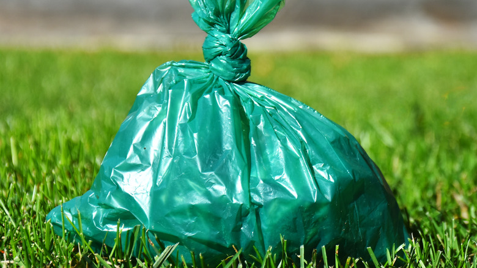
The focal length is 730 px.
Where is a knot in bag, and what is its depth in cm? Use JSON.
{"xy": [226, 56], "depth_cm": 29.5}
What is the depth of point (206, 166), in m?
0.277
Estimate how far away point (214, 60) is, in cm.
29.9
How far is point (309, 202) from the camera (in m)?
0.275
